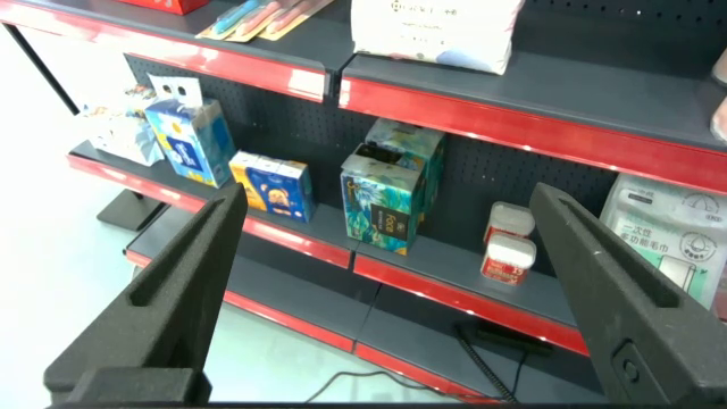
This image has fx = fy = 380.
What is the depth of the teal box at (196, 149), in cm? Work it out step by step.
Real size ≈ 17.7 cm
Endpoints: (180, 102), (209, 184)
Size in the image = sqrt((209 - 180)^2 + (184 - 102)^2) = 87 px
Distance = focal length * real size / size in the image = 380 * 17.7 / 87 = 77.3 cm
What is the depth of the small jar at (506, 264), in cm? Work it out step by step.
Real size ≈ 8.6 cm
Endpoints: (502, 281), (515, 236)
Size in the image = sqrt((515 - 502)^2 + (281 - 236)^2) = 47 px
Distance = focal length * real size / size in the image = 380 * 8.6 / 47 = 69.5 cm
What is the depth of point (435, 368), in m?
0.932
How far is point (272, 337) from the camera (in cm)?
110.6
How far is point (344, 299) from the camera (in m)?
1.034
